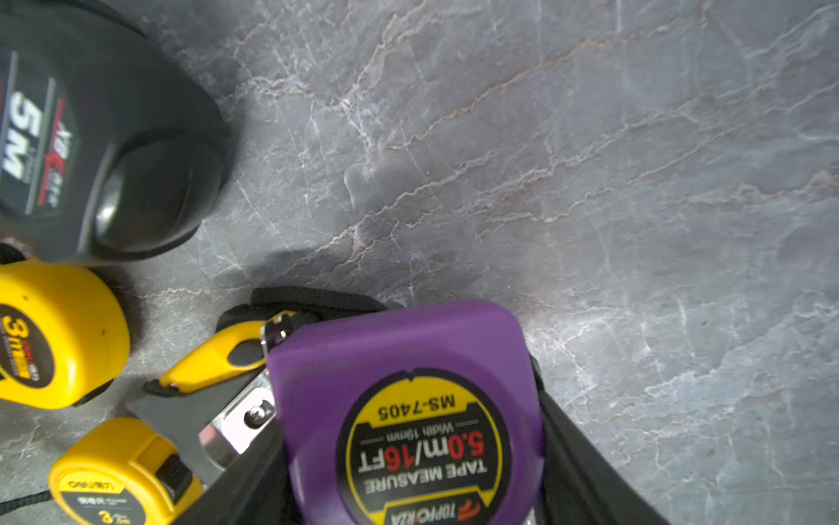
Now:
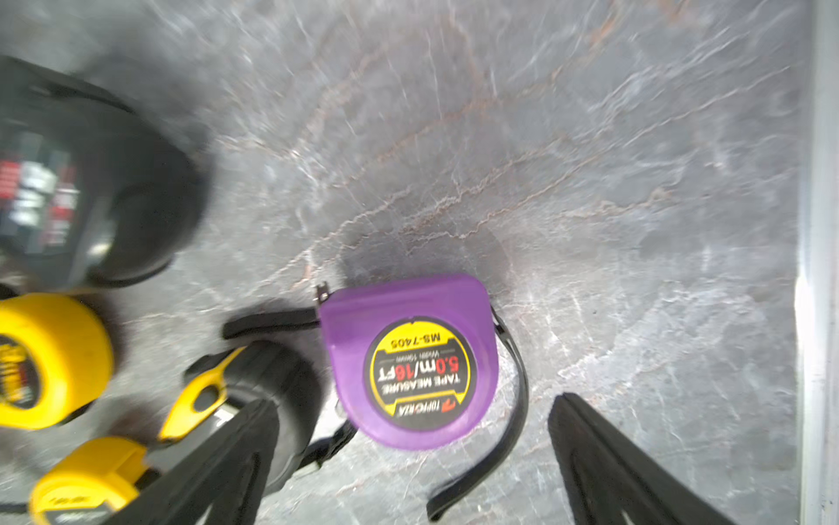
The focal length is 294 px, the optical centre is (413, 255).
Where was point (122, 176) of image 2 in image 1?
[131, 118]
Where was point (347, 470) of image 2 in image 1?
hidden
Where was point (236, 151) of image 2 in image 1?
[272, 97]
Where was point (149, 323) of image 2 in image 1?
[170, 298]
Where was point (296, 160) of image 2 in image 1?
[347, 112]
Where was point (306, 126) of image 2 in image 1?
[361, 67]
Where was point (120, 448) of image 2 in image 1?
[140, 434]
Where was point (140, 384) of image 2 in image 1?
[162, 364]
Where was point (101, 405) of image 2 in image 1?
[121, 382]
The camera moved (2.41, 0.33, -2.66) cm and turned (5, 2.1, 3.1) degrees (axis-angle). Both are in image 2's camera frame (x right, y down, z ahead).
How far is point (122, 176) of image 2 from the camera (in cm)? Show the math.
In image 1: (131, 118)
Lens distortion: small, but non-square pixels can throw off triangulation
Depth by eye ≈ 10.2 cm
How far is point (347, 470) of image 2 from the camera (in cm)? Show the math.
In image 1: hidden, so can't triangulate
Depth by eye ≈ 16.8 cm
